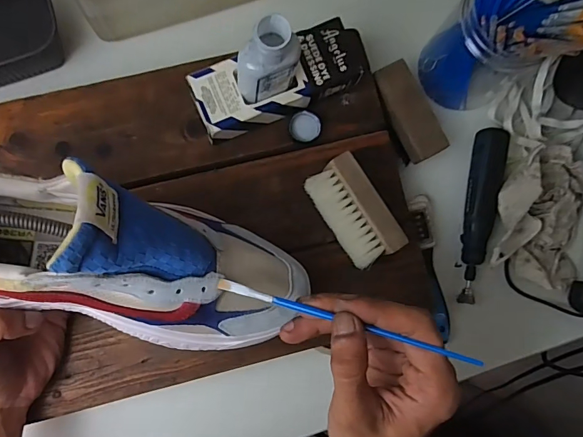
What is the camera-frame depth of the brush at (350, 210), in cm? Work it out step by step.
Opposite edges: (330, 160), (392, 254)
Real span across the line of sight ≈ 9.8 cm
Apparent span = √((392 - 330)² + (254 - 160)²) = 113 px
Focal length ≈ 420 px
Depth = focal length × real span / apparent span = 420 × 9.8 / 113 = 36.4 cm
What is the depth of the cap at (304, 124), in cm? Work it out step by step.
Opposite edges: (304, 110), (304, 143)
Real span across the line of sight ≈ 3.1 cm
Apparent span = 143 - 110 = 33 px
Depth = focal length × real span / apparent span = 420 × 3.1 / 33 = 39.5 cm
